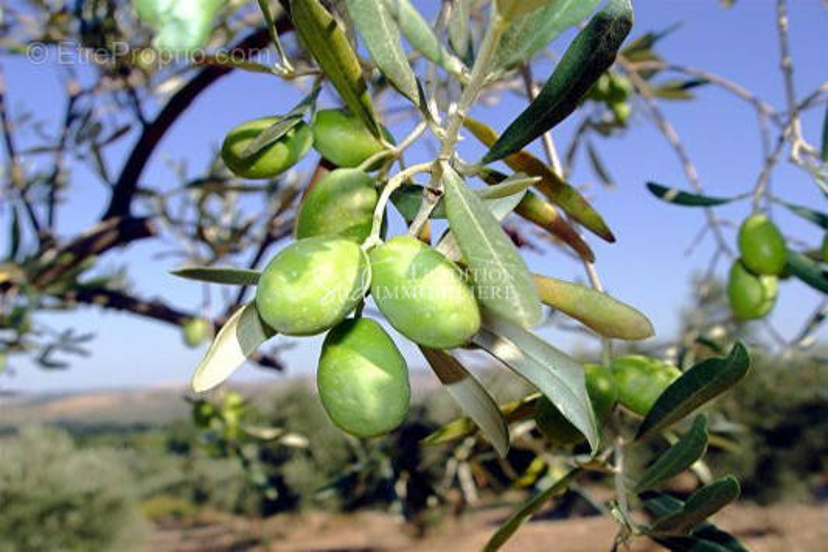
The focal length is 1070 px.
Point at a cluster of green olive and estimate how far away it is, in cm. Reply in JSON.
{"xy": [350, 276], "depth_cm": 22.0}
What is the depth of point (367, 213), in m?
0.237
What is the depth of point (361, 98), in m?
0.237
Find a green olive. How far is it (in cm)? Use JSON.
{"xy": [362, 378], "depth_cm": 22.7}
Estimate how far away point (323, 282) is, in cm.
21.8
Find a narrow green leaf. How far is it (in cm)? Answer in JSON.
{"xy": [490, 254], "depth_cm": 20.4}
